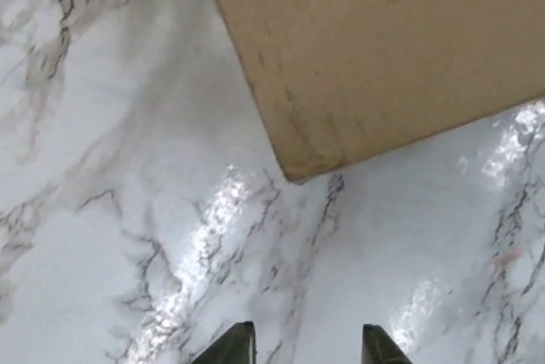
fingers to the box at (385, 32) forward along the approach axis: 43 millimetres.
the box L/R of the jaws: Right.
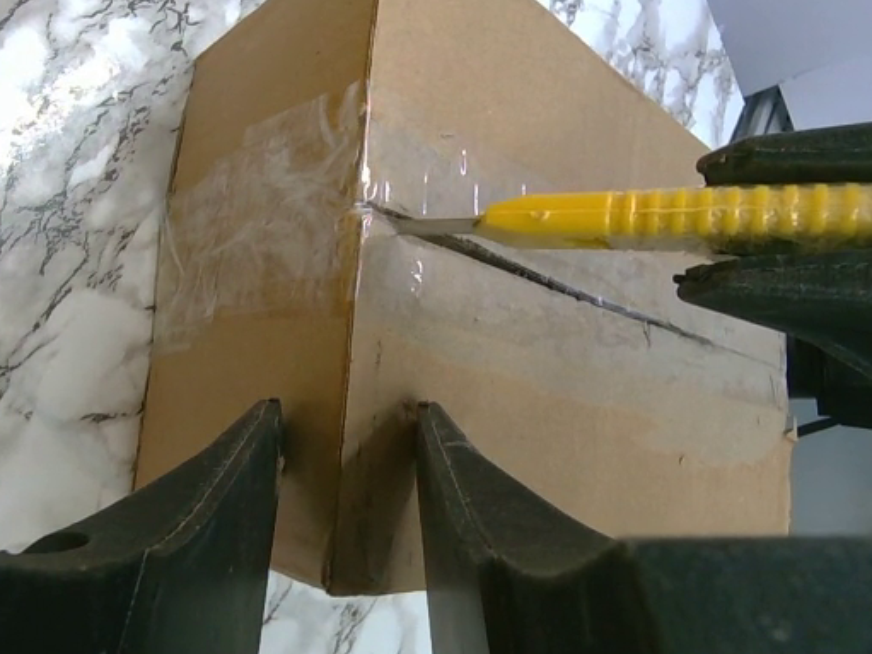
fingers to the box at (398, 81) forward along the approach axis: 61 millimetres.
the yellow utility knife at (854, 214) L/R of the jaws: Right.
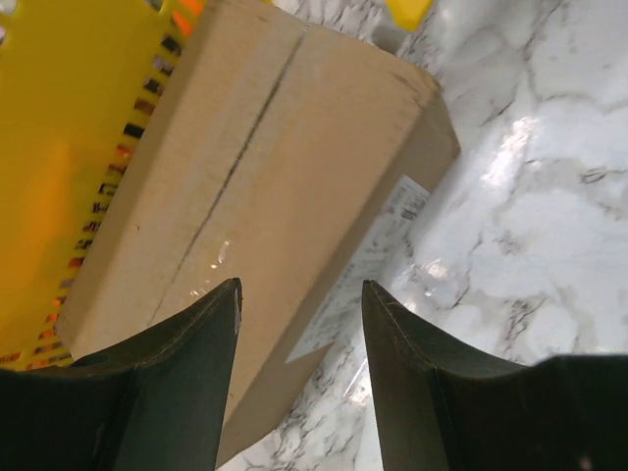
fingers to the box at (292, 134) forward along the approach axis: 91 millimetres.
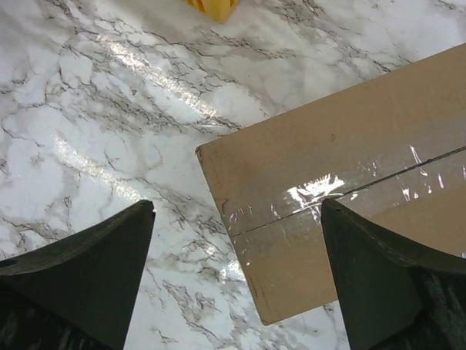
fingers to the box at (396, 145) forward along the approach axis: 91 millimetres.
